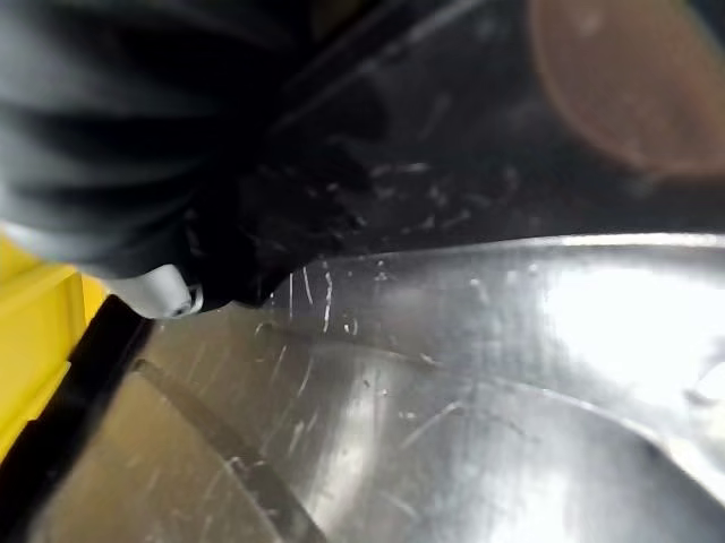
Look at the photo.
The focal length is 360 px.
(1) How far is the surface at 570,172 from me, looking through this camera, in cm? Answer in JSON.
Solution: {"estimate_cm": 9.1}
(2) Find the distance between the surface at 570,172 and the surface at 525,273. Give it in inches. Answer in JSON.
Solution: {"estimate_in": 1.2}
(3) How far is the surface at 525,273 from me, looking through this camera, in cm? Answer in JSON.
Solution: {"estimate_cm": 10.7}
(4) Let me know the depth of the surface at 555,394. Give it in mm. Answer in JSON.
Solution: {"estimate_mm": 97}
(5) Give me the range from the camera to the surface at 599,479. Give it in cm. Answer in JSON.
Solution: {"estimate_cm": 8.4}
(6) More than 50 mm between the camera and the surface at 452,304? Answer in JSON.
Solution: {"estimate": true}
